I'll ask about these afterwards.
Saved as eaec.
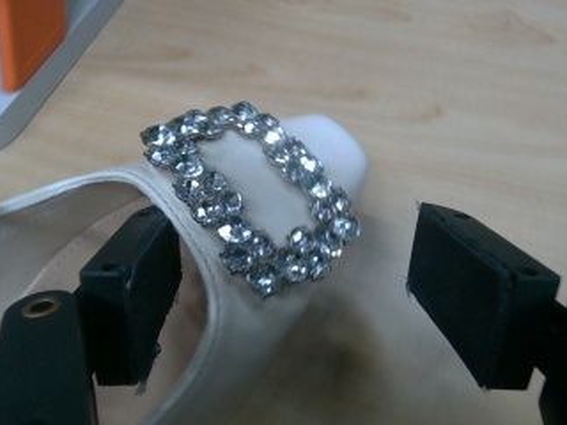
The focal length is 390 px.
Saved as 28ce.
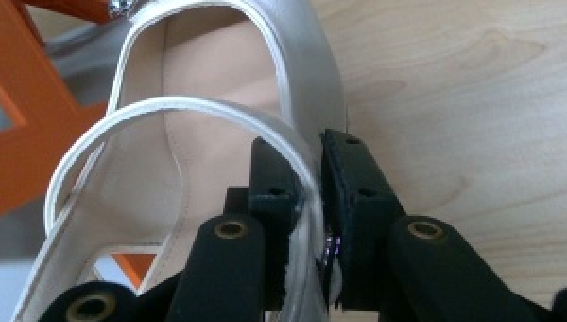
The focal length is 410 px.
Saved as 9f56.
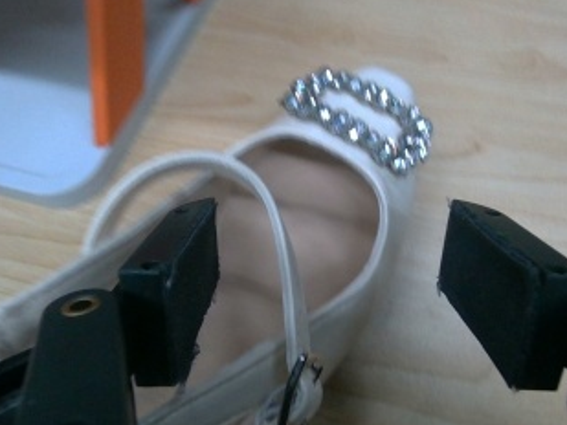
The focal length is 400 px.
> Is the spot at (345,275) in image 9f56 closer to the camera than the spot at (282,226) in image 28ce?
no
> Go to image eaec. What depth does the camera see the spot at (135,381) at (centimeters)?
6.9cm
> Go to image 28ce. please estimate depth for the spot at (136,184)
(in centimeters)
15.5cm
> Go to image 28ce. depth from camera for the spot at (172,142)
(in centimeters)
16.3cm
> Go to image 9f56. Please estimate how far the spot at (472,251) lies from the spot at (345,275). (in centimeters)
8.0cm
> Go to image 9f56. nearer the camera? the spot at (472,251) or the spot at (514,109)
the spot at (472,251)
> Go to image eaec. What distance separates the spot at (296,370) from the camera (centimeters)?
11.9cm
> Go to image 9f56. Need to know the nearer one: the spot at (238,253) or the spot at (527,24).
the spot at (238,253)
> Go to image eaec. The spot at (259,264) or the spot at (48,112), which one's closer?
the spot at (259,264)
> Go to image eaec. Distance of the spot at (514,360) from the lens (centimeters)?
7.2cm
